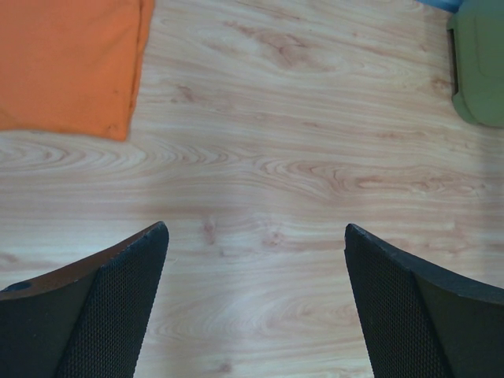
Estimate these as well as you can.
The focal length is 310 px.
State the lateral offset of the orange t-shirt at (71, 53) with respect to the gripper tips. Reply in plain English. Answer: Just about 200mm left.
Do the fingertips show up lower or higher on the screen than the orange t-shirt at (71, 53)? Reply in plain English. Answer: The fingertips are lower in the image.
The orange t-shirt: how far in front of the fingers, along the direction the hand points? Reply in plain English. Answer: Roughly 242mm.
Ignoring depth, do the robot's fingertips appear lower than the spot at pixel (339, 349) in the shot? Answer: No.
